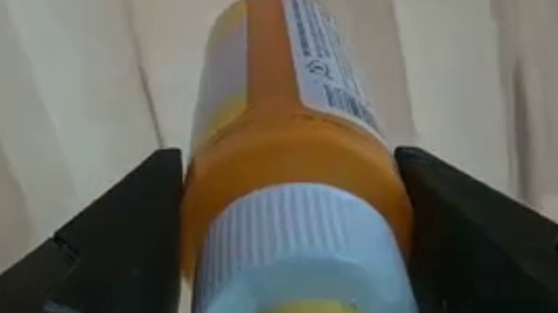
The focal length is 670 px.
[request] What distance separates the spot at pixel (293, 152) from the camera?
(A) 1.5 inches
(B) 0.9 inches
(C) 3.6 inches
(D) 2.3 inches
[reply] C
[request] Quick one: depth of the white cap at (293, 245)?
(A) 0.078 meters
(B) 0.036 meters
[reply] A
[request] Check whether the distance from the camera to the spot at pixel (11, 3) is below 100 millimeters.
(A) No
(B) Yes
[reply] A
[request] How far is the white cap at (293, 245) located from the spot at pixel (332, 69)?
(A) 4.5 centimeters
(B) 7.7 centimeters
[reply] A
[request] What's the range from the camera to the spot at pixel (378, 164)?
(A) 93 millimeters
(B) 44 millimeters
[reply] A
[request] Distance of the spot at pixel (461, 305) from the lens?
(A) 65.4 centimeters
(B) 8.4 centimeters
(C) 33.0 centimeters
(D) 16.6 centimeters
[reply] B
